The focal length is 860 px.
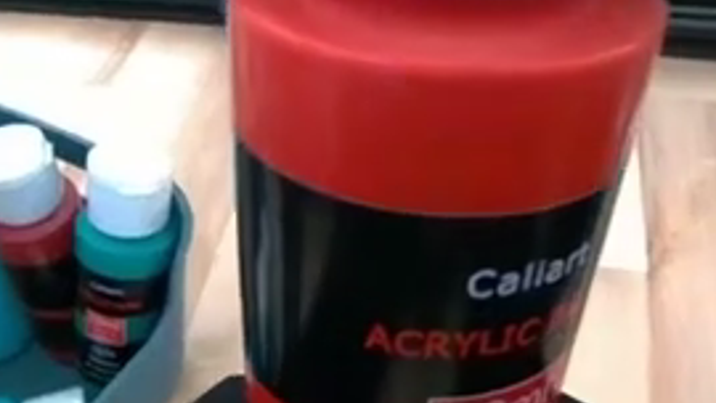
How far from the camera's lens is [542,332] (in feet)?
0.245

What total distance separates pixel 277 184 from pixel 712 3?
493mm

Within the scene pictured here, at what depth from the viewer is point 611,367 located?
333mm

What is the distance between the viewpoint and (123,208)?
0.264 metres

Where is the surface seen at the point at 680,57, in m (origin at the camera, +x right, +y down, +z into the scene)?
(0.174, -0.077, 0.484)

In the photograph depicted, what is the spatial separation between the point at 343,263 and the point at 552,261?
0.017 m

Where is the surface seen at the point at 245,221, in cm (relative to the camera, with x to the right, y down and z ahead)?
(-1.0, 0.2, 7.6)

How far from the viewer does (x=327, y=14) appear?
0.062 m

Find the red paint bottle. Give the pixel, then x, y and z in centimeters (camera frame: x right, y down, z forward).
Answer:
(446,292), at (0.7, 0.7, 6.8)

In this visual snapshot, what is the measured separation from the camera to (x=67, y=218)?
0.283 meters

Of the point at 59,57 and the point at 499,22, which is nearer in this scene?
the point at 499,22

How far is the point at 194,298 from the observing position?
0.357m

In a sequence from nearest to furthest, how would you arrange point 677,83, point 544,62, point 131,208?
1. point 544,62
2. point 131,208
3. point 677,83

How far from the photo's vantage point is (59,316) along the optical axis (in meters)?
0.309

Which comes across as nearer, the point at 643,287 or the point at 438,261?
the point at 438,261

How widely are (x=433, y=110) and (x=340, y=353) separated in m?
0.024

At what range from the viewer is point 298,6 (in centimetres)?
6.3
